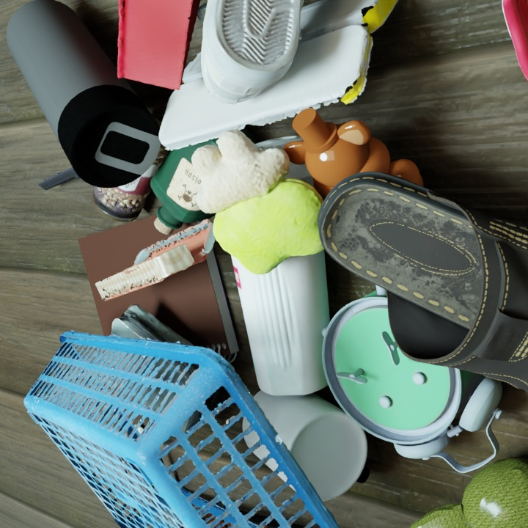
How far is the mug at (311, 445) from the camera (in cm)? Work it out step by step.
Edges: (259, 391), (333, 499)
True size across the view ≈ 11.9 cm
Size in the image = √((333 − 259)² + (499 − 391)²) = 131 px
Focal length ≈ 670 px
Depth = focal length × true size / size in the image = 670 × 11.9 / 131 = 60.9 cm
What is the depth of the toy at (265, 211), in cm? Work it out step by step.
Edges: (224, 132), (290, 257)
True size across the view ≈ 10.5 cm
Size in the image = √((290 − 224)² + (257 − 132)²) = 141 px
Depth = focal length × true size / size in the image = 670 × 10.5 / 141 = 49.9 cm
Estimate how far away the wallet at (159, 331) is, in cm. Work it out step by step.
Edges: (121, 314), (199, 417)
True size across the view ≈ 13.8 cm
Size in the image = √((199 − 121)² + (417 − 314)²) = 129 px
Depth = focal length × true size / size in the image = 670 × 13.8 / 129 = 71.7 cm
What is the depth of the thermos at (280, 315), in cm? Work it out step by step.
Edges: (285, 259), (295, 396)
True size across the view ≈ 12.0 cm
Size in the image = √((295 − 285)² + (396 − 259)²) = 137 px
Depth = focal length × true size / size in the image = 670 × 12.0 / 137 = 58.7 cm
